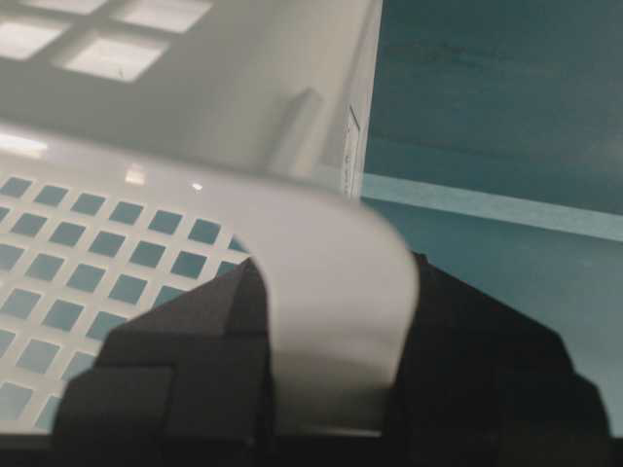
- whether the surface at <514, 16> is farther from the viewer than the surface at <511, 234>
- no
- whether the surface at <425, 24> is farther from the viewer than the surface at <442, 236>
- no
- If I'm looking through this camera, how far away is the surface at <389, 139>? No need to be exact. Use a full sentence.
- The distance from the camera to the surface at <389, 139> is 0.26 meters.
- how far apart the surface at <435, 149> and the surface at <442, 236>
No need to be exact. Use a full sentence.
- The surface at <442, 236> lies at a distance from the surface at <435, 149> of about 0.04 meters.
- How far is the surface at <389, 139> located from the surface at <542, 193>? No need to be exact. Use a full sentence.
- A straight line from the surface at <389, 139> to the surface at <542, 193> would be 0.07 meters long.
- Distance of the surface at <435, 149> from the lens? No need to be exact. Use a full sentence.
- The surface at <435, 149> is at a depth of 0.26 meters.
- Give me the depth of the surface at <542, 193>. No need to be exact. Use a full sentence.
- The camera sees the surface at <542, 193> at a depth of 0.26 meters.
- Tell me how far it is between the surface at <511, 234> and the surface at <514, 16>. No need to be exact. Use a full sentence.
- Measured in 3D, the distance from the surface at <511, 234> to the surface at <514, 16> is 0.09 meters.
